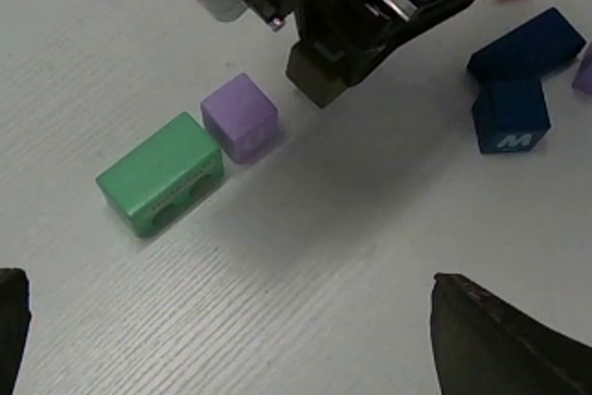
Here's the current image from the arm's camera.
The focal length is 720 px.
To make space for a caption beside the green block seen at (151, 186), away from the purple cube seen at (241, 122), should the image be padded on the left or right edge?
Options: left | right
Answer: left
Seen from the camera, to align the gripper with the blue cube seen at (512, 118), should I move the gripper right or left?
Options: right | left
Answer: right
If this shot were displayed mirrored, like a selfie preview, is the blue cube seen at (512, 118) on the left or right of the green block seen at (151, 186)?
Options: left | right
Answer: left
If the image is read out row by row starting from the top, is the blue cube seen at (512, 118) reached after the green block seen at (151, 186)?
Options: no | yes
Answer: no
